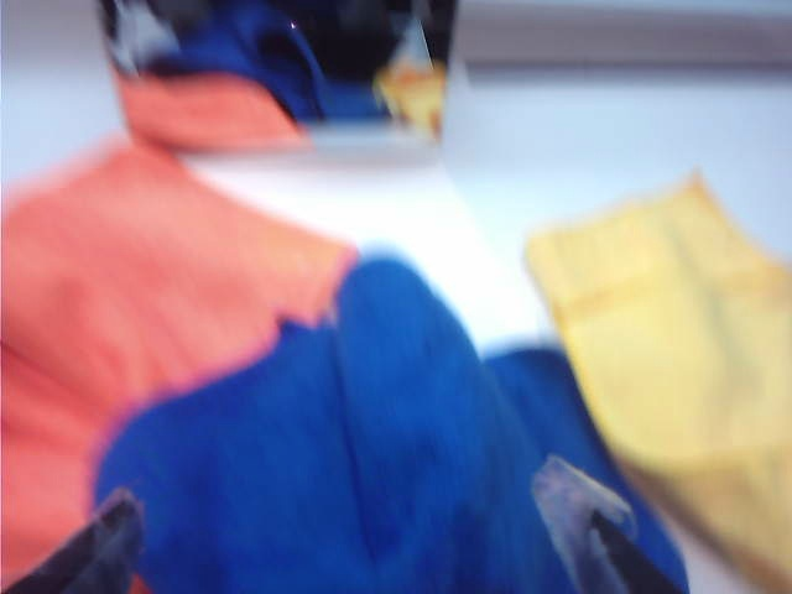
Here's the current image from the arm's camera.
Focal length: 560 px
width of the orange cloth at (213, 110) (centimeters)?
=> To grasp the orange cloth at (213, 110), the gripper must open about 4.4 cm.
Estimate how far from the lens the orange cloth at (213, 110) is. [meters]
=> From where the picture was taken, the orange cloth at (213, 110) is about 0.338 m away.
